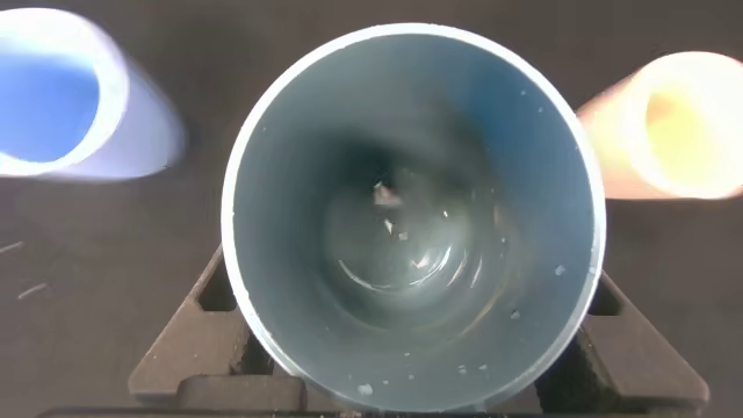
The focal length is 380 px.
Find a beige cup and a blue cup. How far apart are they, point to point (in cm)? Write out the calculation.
Beige cup: at (673, 122), depth ≈ 23.3 cm
Blue cup: at (70, 110), depth ≈ 22.3 cm
Difference across the image ≈ 36.9 cm
Depth difference = 23.3 - 22.3 = 1.0 cm
Straight-line distance = sqrt(difference across the image^2 + depth difference^2) = sqrt(36.9^2 + 1.0^2) = 36.9 cm
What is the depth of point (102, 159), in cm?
19.0
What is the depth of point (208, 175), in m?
0.28
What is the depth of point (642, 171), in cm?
20.7
